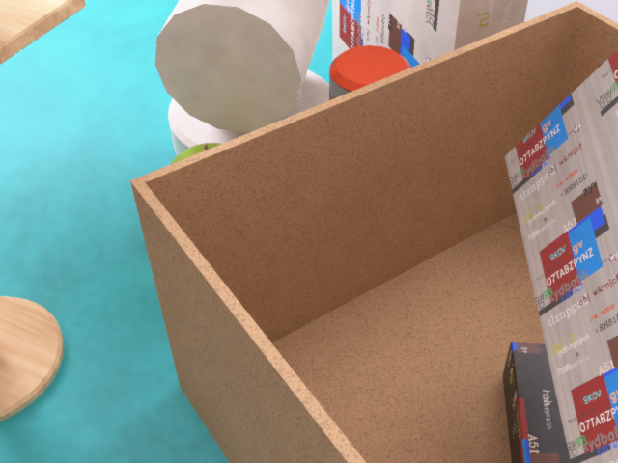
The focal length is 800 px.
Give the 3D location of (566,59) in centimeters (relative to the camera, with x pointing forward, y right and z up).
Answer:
(51.1, 16.7, 11.2)

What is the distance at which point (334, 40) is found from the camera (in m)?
0.73

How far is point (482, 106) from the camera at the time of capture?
49.2 centimetres

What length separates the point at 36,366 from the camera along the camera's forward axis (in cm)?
50.2

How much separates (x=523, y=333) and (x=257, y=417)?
22.9 centimetres

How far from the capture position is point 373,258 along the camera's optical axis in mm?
524

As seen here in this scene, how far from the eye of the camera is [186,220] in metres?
0.41

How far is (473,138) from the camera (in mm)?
507

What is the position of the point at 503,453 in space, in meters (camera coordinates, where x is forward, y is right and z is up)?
(0.455, 0.112, -0.128)

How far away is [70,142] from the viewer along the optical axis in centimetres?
67.4

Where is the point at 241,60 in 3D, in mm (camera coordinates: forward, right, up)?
(552, -46, 118)

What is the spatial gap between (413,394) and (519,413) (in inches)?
2.84

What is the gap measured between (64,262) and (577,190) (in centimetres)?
37.2

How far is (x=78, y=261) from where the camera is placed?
576 mm

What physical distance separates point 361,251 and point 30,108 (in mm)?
361

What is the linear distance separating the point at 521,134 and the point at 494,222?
78 millimetres

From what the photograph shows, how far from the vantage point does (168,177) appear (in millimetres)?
383

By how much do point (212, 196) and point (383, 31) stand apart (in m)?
0.28
